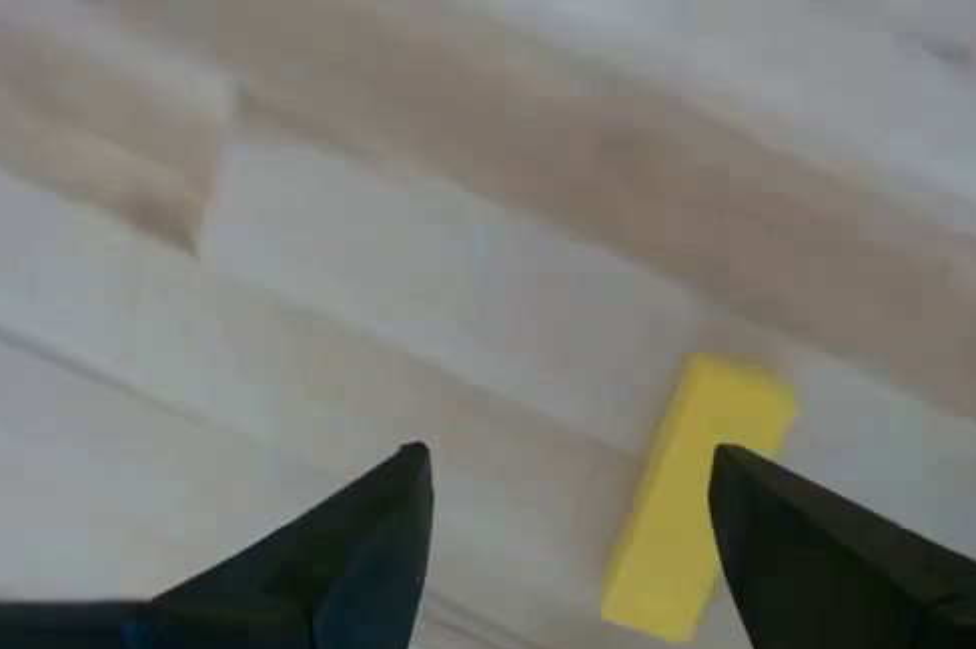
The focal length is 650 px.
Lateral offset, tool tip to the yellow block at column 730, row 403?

41 mm to the right

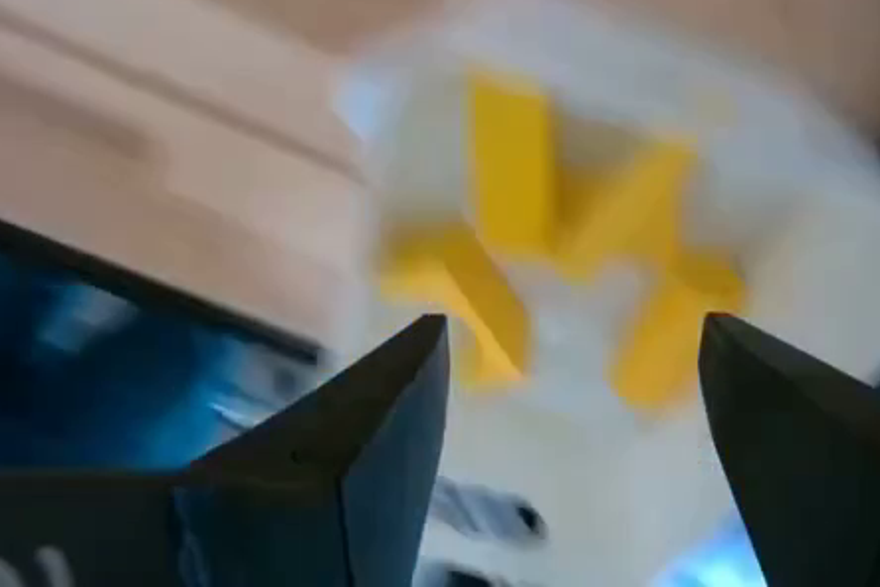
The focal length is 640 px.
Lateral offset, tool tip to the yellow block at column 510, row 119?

12 mm to the left

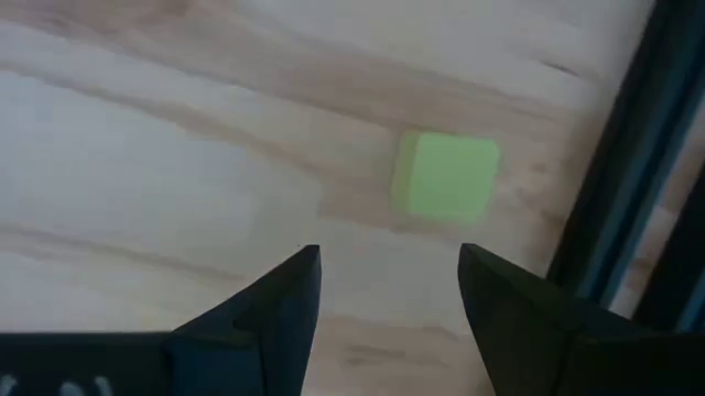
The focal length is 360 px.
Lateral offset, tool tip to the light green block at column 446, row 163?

21 mm to the right

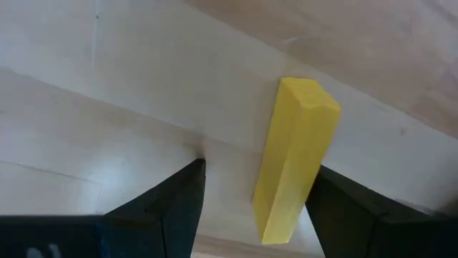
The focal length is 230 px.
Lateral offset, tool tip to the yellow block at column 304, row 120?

13 mm to the right

